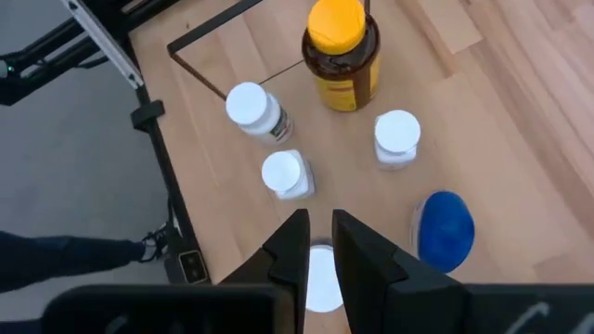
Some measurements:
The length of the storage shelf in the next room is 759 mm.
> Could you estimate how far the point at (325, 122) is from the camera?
I'd estimate 37.9 centimetres.
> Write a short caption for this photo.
Capped bottles on a wooden tabletop
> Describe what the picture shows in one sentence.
A black gripper is held over a wooden surface with several bottles that have white, blue and yellow-orange lids.
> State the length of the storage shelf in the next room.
759 mm
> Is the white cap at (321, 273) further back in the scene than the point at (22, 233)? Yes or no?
No
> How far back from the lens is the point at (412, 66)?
Somewhere near 40.5 centimetres.
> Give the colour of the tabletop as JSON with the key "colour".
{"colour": "light brown"}
